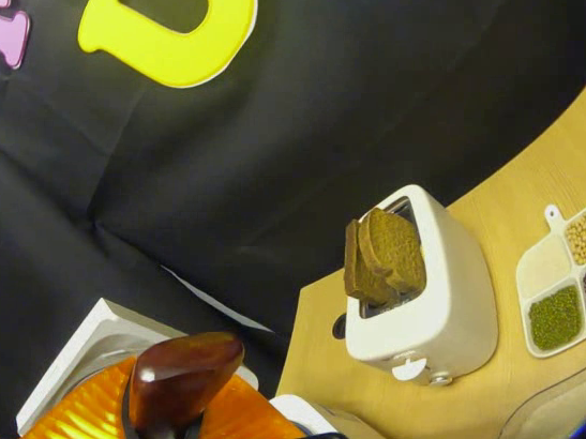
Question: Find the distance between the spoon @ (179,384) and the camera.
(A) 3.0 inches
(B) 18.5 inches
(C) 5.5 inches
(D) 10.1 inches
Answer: (A)

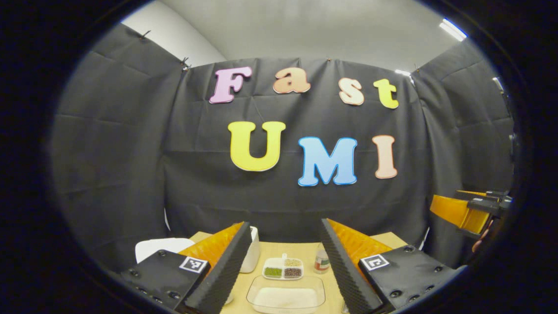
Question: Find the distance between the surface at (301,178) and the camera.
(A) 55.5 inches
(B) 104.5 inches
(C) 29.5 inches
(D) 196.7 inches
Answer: (C)

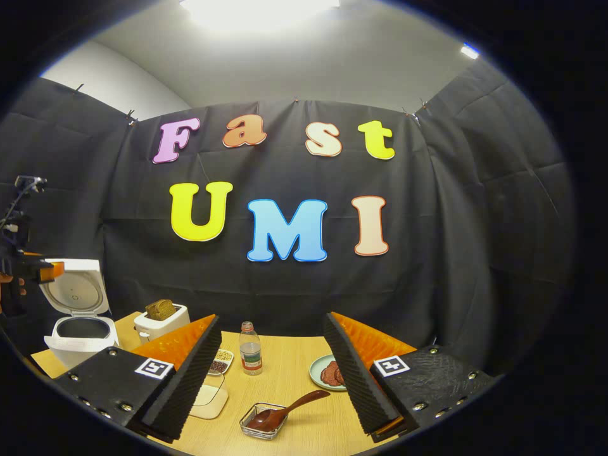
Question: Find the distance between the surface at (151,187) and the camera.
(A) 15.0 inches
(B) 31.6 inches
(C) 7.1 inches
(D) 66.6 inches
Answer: (B)

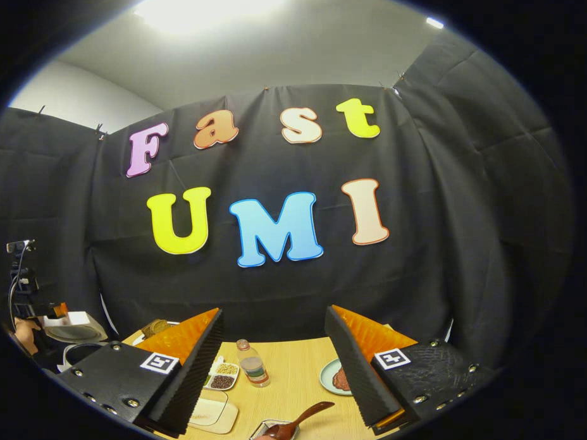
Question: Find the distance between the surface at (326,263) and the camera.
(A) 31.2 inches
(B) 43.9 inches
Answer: (A)

